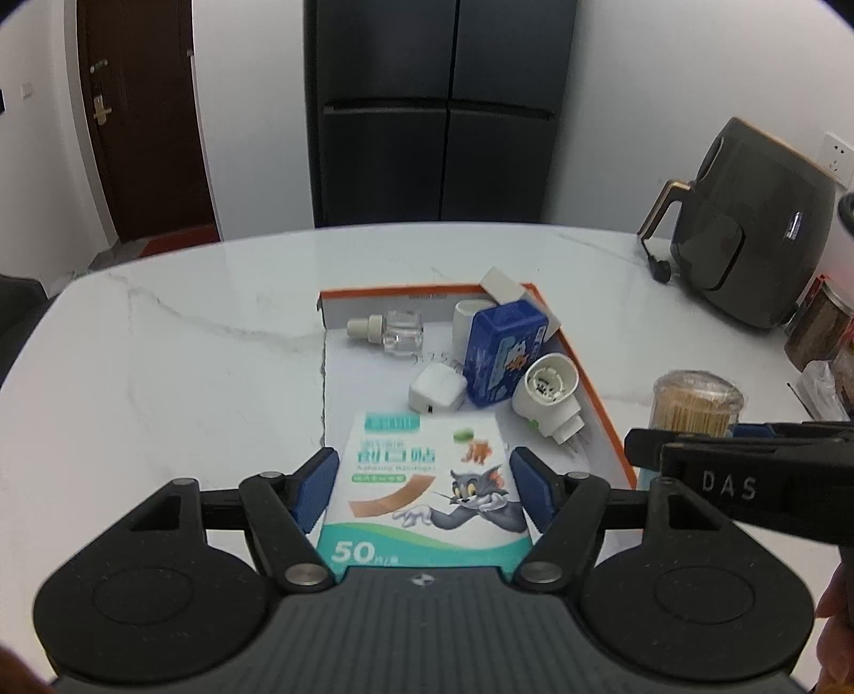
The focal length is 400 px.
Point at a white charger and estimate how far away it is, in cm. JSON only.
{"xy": [435, 392], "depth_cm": 33.3}
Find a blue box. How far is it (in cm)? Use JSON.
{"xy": [505, 352], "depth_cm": 31.6}
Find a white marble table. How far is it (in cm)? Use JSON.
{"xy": [187, 347], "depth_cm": 39.1}
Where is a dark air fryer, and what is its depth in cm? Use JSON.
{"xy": [748, 235], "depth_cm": 40.2}
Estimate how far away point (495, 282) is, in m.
0.39
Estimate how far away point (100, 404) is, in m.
0.33
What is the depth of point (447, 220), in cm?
140.8
